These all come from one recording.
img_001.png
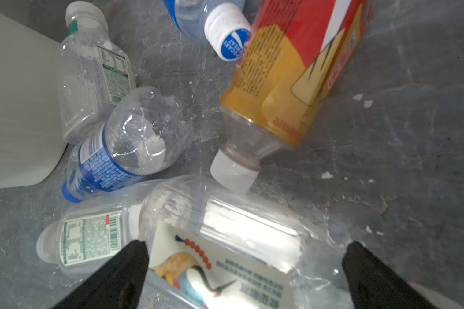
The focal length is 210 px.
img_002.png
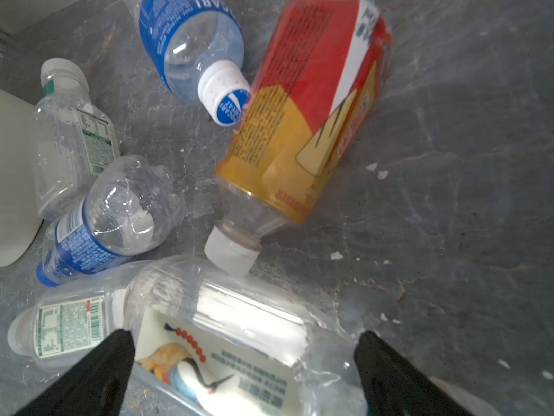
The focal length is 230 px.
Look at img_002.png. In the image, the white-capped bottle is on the left.
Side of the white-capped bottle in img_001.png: left.
